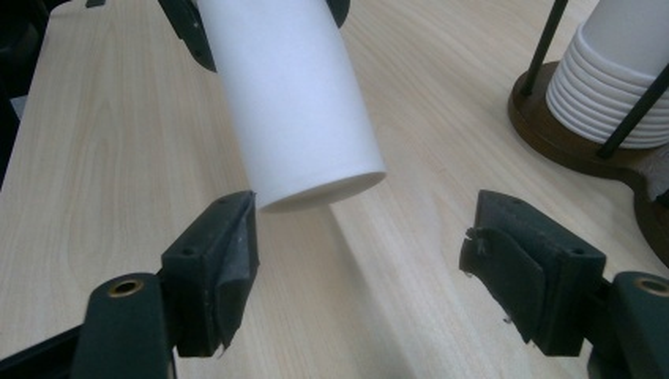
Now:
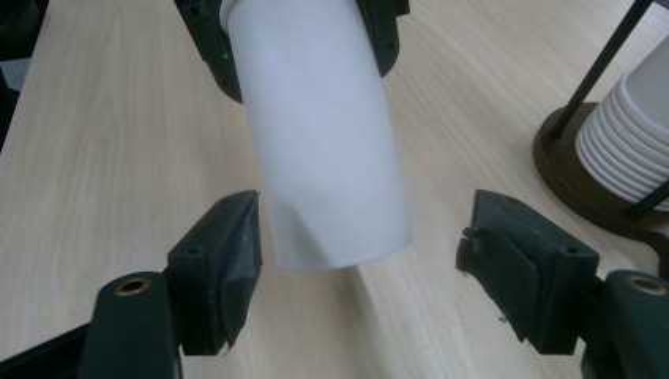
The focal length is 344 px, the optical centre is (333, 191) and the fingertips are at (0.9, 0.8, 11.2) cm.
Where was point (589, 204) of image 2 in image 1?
[563, 150]
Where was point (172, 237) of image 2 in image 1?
[171, 219]
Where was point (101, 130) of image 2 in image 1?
[101, 132]
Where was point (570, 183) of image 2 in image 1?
[544, 134]
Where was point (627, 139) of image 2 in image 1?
[590, 83]
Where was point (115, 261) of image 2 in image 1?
[120, 242]
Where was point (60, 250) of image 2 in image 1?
[68, 237]
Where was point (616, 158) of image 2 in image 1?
[582, 103]
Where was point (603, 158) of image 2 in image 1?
[571, 105]
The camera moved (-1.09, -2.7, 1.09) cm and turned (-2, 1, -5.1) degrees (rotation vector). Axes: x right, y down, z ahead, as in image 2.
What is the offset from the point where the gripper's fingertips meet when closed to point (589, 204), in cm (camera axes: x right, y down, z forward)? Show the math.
Match in image 1: (563, 150)
Lens distortion: small
Without the rotation = (563, 150) rotated by (2, -1, 5.1) degrees = (558, 159)
Shift in y = 159 - 204 = -45 px
Pixels from centre = 159 - 191 = -32 px
Depth = (focal length · move down - pixels from centre · move ahead) / shift = (344 · (-2.7) - (-32) · 1.09) / (-45) = (-928.8 - (-34.88)) / (-45) = -893.92 / (-45) = 19.9 cm
Right of the camera ≈ 15.0 cm
Down from the camera ≈ 0.8 cm
Offset = (right, down, depth) - fingertips = (15.0, 0.8, 19.9) - (0.9, 0.8, 11.2) = (14.1, 0.0, 8.7) cm
Would the fingertips close on that exact spot? no
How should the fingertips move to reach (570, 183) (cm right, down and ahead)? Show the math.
Match in image 1: (544, 134)
Lens distortion: small
Without the rotation = (544, 134) rotated by (2, -1, 5.1) degrees = (542, 141)
Shift in y = 141 - 183 = -42 px
Pixels from centre = 141 - 191 = -50 px
Depth = (focal length · move down - pixels from centre · move ahead) / shift = (344 · (-2.7) - (-50) · 1.09) / (-42) = (-928.8 - (-54.5)) / (-42) = -874.3 / (-42) = 20.8 cm
Right of the camera ≈ 14.5 cm
Down from the camera ≈ -0.4 cm
Offset = (right, down, depth) - fingertips = (14.5, -0.4, 20.8) - (0.9, 0.8, 11.2) = (13.6, -1.2, 9.6) cm
Would the fingertips close on that exact spot? no
